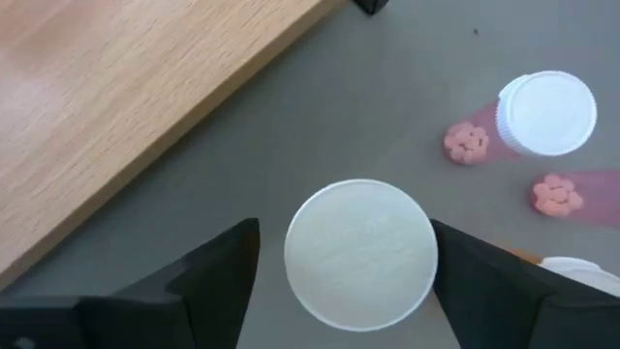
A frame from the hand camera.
(1) If you swept your eyes down from the top edge of the picture, which of the pink bottle at pixel (544, 112) or the white cap at pixel (360, 254) would you come to first?
Solution: the pink bottle
(2) Suppose the picture is reflected across a vertical line. Would the pink bottle at pixel (544, 112) then sit to the left or right of the white cap at pixel (360, 254)?
Solution: left
(3) In pixel coordinates with the origin at the top-left and y increasing downward, which has the smaller y value: the white cap at pixel (360, 254) or the pink bottle at pixel (544, 112)?
Solution: the pink bottle
